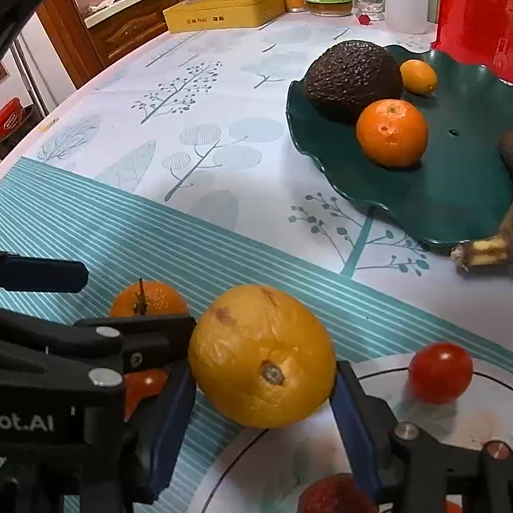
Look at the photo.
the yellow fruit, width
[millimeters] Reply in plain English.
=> 51 mm or so.
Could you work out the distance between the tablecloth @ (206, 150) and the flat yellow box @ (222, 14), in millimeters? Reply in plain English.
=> I'd say 336 mm.
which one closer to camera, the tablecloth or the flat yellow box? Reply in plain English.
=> Pretty sure it's the tablecloth.
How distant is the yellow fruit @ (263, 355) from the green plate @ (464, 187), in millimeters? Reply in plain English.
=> About 168 mm apart.
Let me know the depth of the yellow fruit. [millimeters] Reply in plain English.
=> Roughly 99 mm from the viewpoint.
